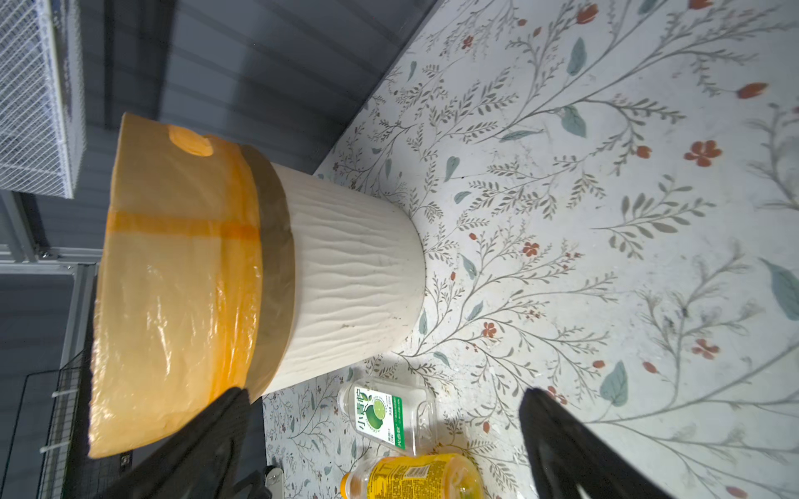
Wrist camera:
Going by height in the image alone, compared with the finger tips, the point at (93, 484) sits lower.
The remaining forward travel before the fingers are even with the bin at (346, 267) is 17.1cm.
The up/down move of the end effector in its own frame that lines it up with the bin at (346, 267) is 5.4cm down.
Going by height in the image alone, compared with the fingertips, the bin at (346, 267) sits higher.
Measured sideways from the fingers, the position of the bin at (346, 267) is 3.5cm left.
